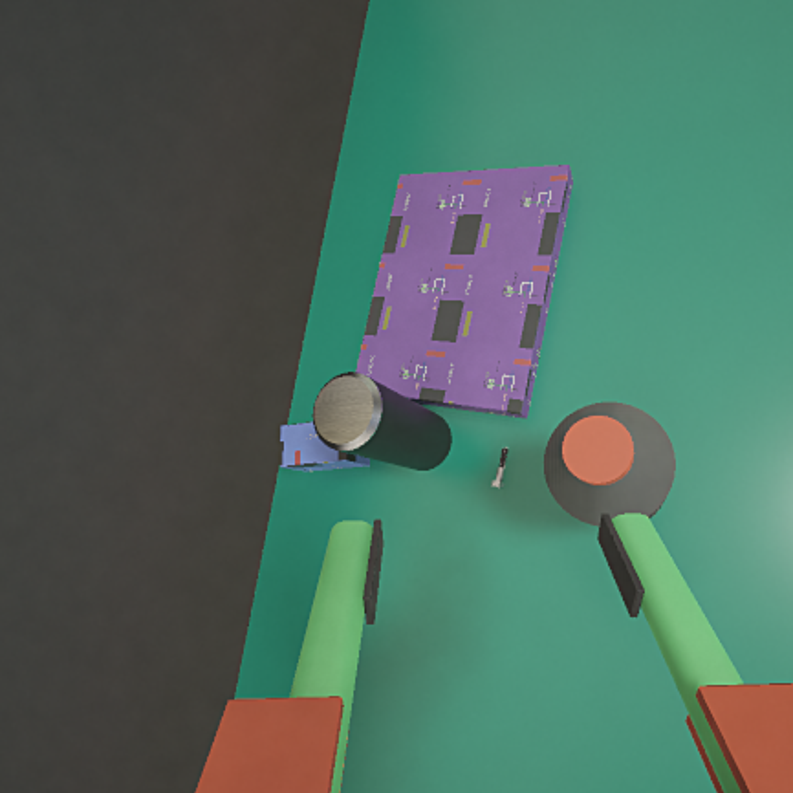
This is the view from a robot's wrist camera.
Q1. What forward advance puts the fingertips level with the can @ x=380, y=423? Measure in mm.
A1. 161 millimeters

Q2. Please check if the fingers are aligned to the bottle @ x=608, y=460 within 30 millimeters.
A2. no

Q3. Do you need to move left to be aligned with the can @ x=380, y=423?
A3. yes

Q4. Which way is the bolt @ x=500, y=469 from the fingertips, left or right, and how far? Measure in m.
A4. 0.037 meters to the right

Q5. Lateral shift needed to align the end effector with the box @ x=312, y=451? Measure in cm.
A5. 12.5 centimeters to the left

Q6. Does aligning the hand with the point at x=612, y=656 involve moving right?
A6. yes

